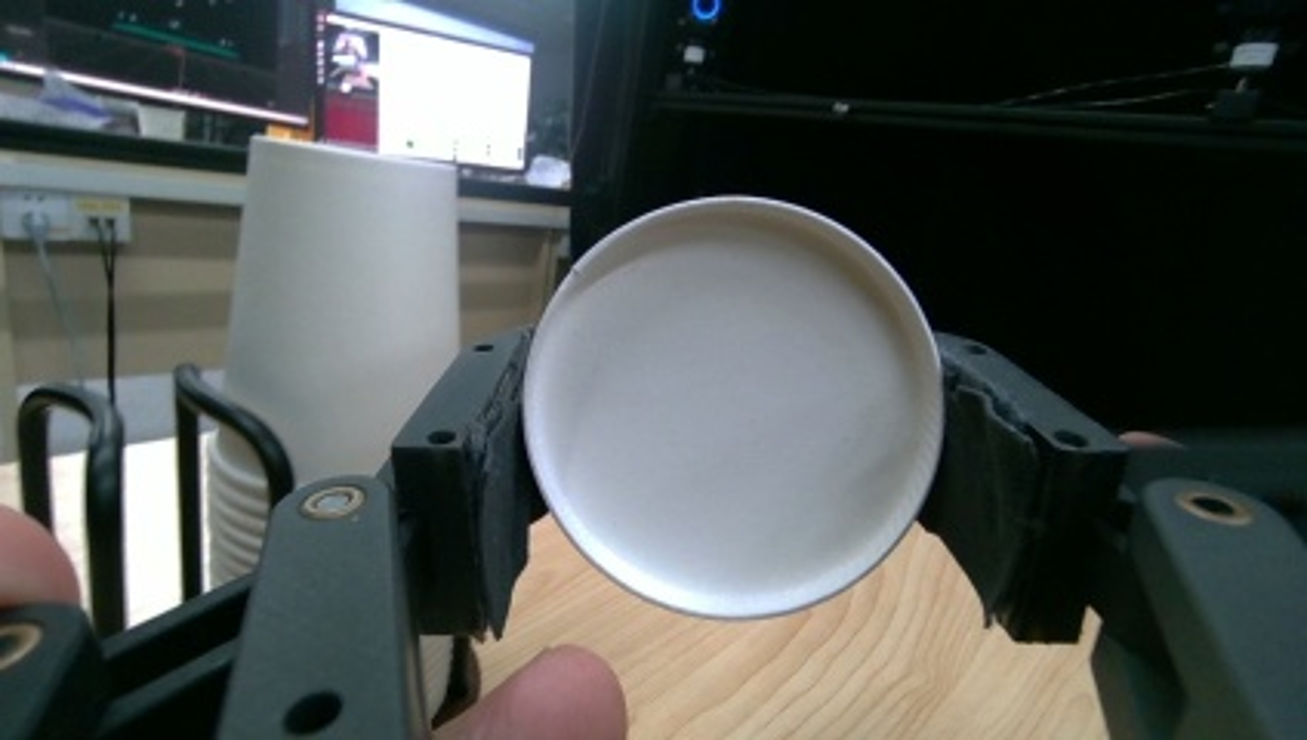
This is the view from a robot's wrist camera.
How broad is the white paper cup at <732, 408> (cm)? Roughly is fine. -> It measures about 6 cm.
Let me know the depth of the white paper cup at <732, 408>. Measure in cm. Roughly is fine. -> It's roughly 10 cm from the lens.
